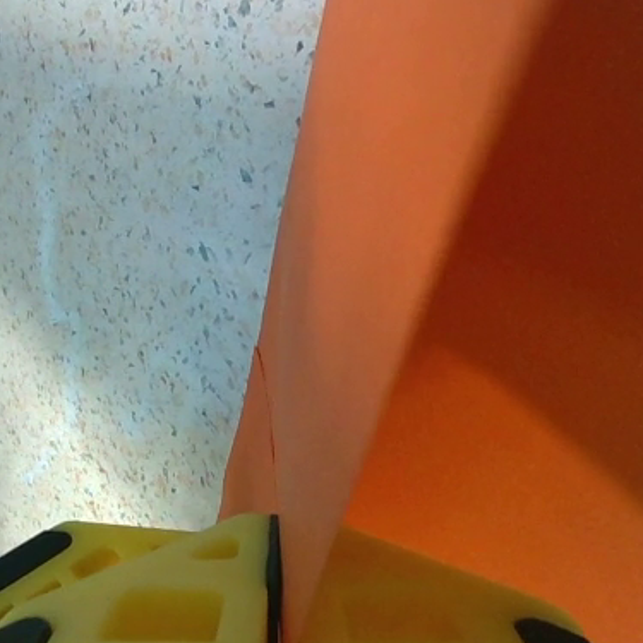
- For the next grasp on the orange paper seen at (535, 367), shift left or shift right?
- right
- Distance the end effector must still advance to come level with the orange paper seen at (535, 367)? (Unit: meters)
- 0.008 meters
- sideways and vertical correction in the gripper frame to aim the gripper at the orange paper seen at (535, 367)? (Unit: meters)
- right by 0.034 meters / up by 0.025 meters
